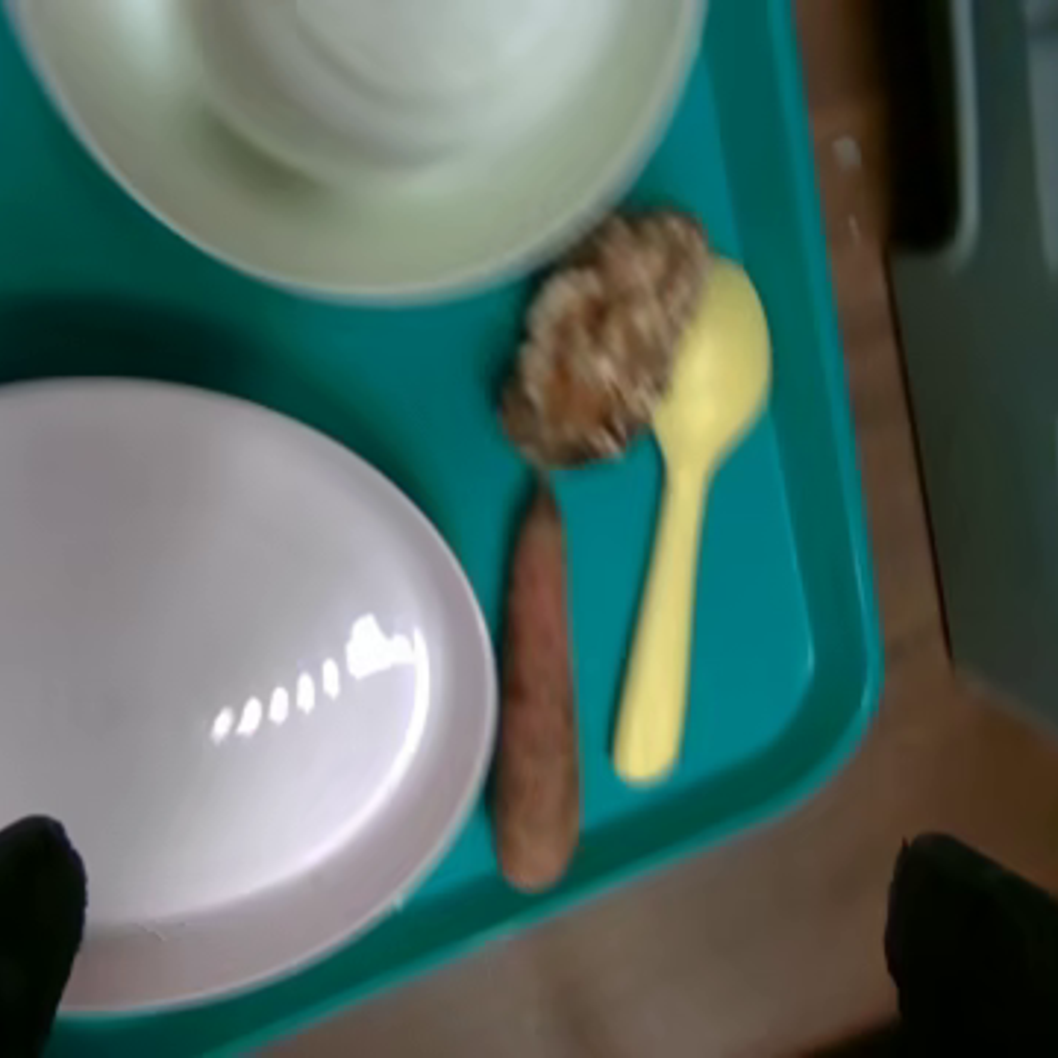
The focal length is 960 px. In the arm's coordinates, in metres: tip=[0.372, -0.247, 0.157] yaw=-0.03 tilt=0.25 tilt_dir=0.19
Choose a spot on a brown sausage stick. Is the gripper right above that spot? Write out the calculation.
Brown sausage stick: at (533, 774)
Going straight down, the gripper lands at: (334, 444)
Gap right in the picture ≈ 0.050 m
Gap up in the picture ≈ -0.100 m
Picture right, in the arm's axes = (cos(yaw), sin(yaw)) = (cos(-0.03), sin(-0.03)) = (1.000, -0.030)
Picture up, in the arm's axes = (-sin(yaw), cos(yaw)) = (0.030, 1.000)
Move = gap right × picture right + gap up × picture up = 0.050 × (1.000, -0.030) + (-0.100) × (0.030, 1.000) = (0.047, -0.102) m
Target = tip + move = (0.372, -0.247) + (0.047, -0.102) = (0.419, -0.349) m
Length of the move = √(0.047² + (-0.102)²) = 0.112 m
Lined up (within 0.02 m)? 0.112 ≥ 0.02, so no
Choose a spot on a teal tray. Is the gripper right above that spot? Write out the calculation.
Teal tray: at (24, 280)
Going straight down, the gripper lands at: (334, 444)
Gap right in the picture ≈ -0.063 m
Gap up in the picture ≈ 0.037 m
Picture right, in the arm's axes = (cos(yaw), sin(yaw)) = (cos(-0.03), sin(-0.03)) = (1.000, -0.030)
Picture up, in the arm's axes = (-sin(yaw), cos(yaw)) = (0.030, 1.000)
Move = gap right × picture right + gap up × picture up = -0.063 × (1.000, -0.030) + 0.037 × (0.030, 1.000) = (-0.062, 0.039) m
Target = tip + move = (0.372, -0.247) + (-0.062, 0.039) = (0.310, -0.208) m
Length of the move = √((-0.062)² + 0.039²) = 0.073 m
Lined up (within 0.02 m)? 0.073 ≥ 0.02, so no
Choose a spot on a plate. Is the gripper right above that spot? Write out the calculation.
Plate: at (95, 612)
Going straight down, the gripper lands at: (334, 444)
Gap right in the picture ≈ -0.061 m
Gap up in the picture ≈ -0.045 m
Picture right, in the arm's axes = (cos(yaw), sin(yaw)) = (cos(-0.03), sin(-0.03)) = (1.000, -0.030)
Picture up, in the arm's axes = (-sin(yaw), cos(yaw)) = (0.030, 1.000)
Move = gap right × picture right + gap up × picture up = -0.061 × (1.000, -0.030) + (-0.045) × (0.030, 1.000) = (-0.062, -0.043) m
Target = tip + move = (0.372, -0.247) + (-0.062, -0.043) = (0.310, -0.290) m
Length of the move = √((-0.062)² + (-0.043)²) = 0.075 m
Lined up (within 0.02 m)? 0.075 ≥ 0.02, so no
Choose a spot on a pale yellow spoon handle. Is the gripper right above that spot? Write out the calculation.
Pale yellow spoon handle: at (650, 718)
Going straight down, the gripper lands at: (334, 444)
Gap right in the picture ≈ 0.092 m
Gap up in the picture ≈ -0.098 m
Picture right, in the arm's axes = (cos(yaw), sin(yaw)) = (cos(-0.03), sin(-0.03)) = (1.000, -0.030)
Picture up, in the arm's axes = (-sin(yaw), cos(yaw)) = (0.030, 1.000)
Move = gap right × picture right + gap up × picture up = 0.092 × (1.000, -0.030) + (-0.098) × (0.030, 1.000) = (0.089, -0.101) m
Target = tip + move = (0.372, -0.247) + (0.089, -0.101) = (0.461, -0.348) m
Length of the move = √(0.089² + (-0.101)²) = 0.135 m
Lined up (within 0.02 m)? 0.135 ≥ 0.02, so no
